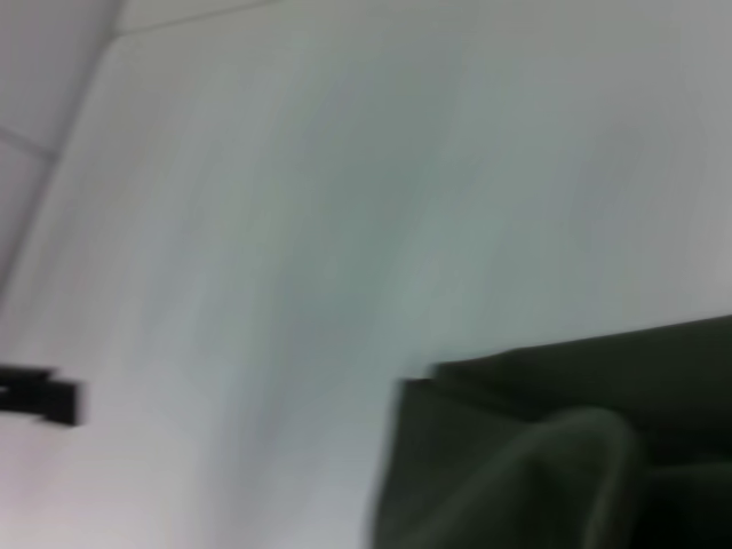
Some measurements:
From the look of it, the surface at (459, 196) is 38.2 cm from the camera.
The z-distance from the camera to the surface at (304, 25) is 53.5 cm.
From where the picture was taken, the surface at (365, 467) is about 36.5 cm away.
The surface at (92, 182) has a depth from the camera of 69.1 cm.
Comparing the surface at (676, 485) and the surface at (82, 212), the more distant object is the surface at (82, 212).
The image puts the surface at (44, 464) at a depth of 58.2 cm.
